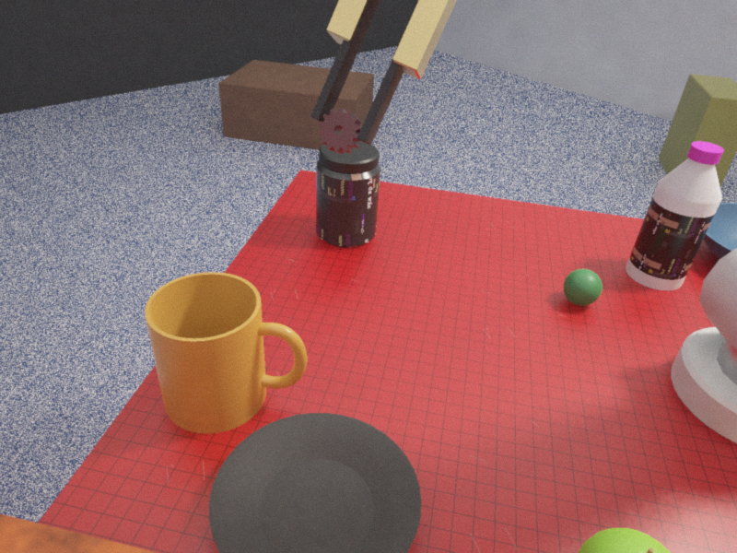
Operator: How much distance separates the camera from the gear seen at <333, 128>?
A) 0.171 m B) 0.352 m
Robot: B
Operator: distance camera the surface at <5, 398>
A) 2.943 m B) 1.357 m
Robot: B
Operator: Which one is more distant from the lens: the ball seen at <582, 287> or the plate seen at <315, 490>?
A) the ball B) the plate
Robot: A
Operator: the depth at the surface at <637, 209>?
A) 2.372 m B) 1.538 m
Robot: A
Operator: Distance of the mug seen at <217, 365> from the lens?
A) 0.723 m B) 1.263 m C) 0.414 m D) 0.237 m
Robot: C
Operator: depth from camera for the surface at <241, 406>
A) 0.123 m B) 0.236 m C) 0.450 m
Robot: C
